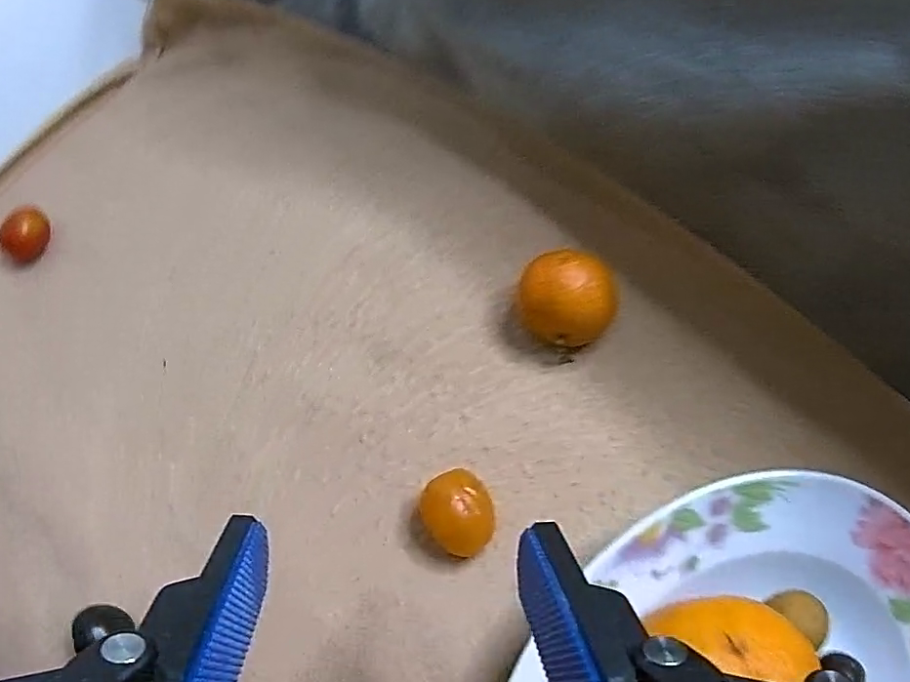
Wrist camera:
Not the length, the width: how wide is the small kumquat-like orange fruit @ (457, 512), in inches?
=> 1.1 inches.
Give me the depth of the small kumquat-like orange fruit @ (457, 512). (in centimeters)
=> 18.6 centimeters.
